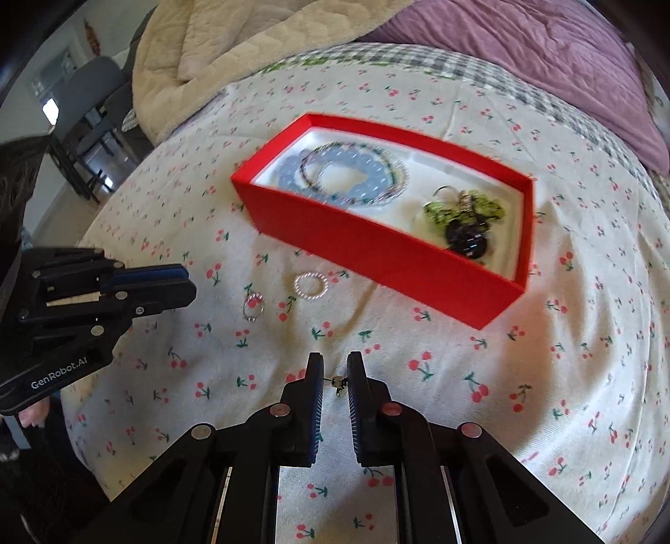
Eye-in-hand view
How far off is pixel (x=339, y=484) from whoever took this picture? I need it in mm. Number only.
115
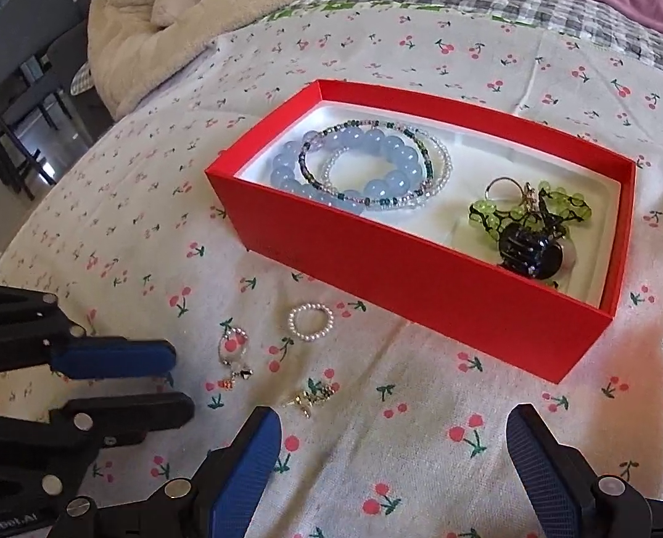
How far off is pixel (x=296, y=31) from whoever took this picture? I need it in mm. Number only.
374
